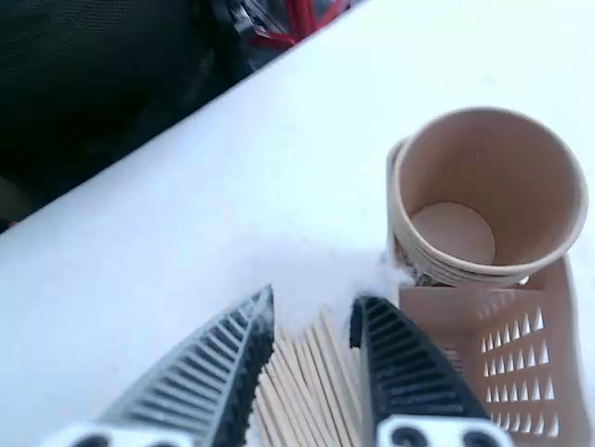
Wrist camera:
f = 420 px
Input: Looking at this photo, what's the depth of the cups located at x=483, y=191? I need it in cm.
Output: Close to 25.2cm.
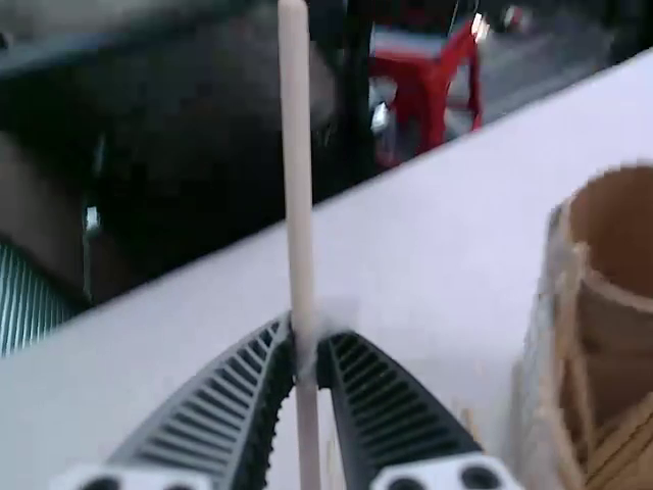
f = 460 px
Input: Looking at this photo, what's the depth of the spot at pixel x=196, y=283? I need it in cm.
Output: Close to 45.0cm.
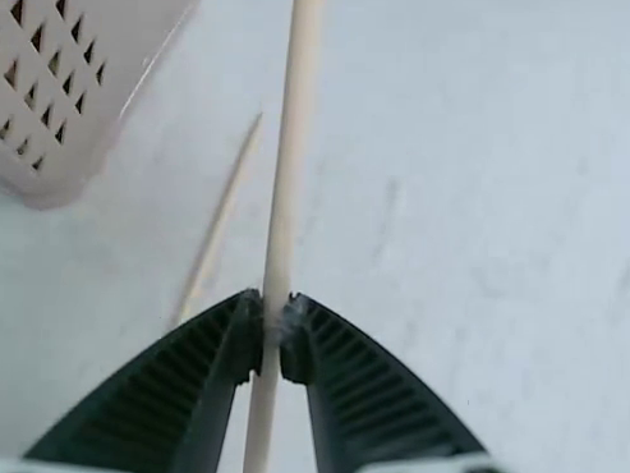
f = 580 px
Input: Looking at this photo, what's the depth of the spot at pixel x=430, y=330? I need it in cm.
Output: Close to 30.8cm.
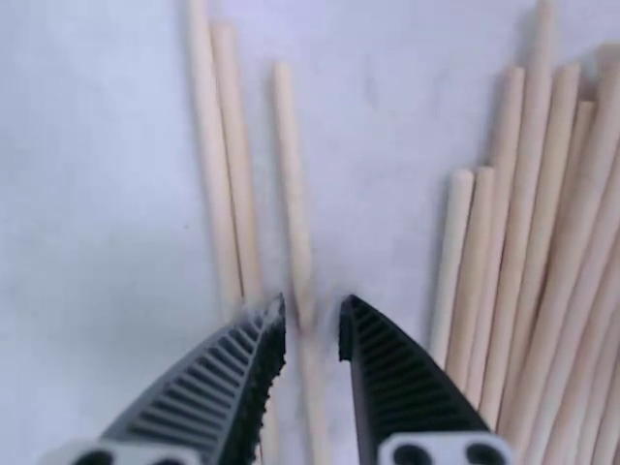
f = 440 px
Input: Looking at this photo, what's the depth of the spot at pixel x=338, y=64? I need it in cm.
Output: Close to 12.1cm.
